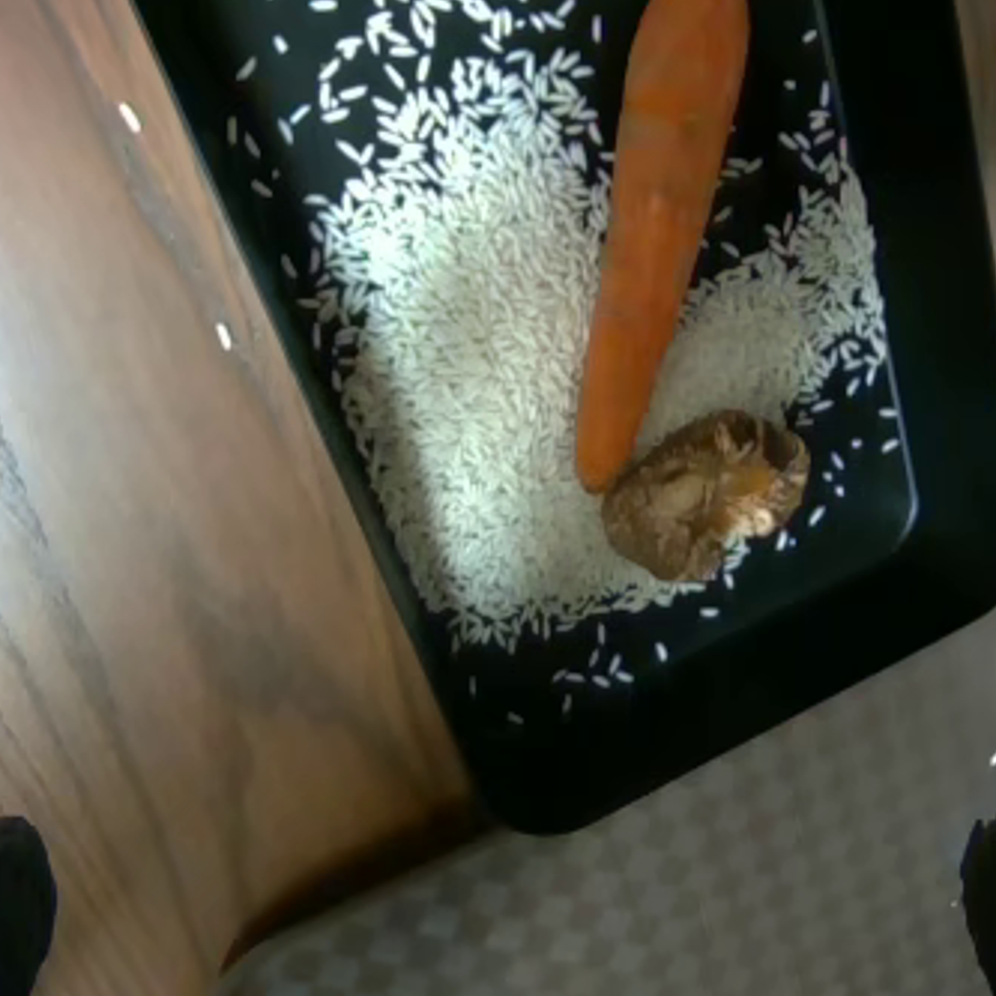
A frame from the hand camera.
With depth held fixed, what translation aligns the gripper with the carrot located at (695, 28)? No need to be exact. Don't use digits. Right: forty-four millimetres, up: seventy-seven millimetres.
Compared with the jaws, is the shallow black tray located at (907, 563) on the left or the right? Right.
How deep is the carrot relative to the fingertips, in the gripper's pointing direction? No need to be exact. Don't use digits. One hundred ninety-three millimetres.
